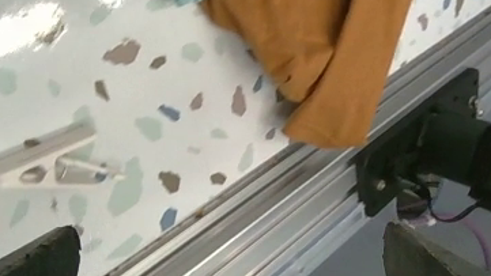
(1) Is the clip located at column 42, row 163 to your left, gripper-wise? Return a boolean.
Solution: True
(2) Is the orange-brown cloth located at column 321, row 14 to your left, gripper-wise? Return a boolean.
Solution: False
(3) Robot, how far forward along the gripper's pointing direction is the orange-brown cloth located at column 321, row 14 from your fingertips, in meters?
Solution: 0.213 meters
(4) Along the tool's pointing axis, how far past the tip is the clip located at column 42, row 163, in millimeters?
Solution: 80 millimeters
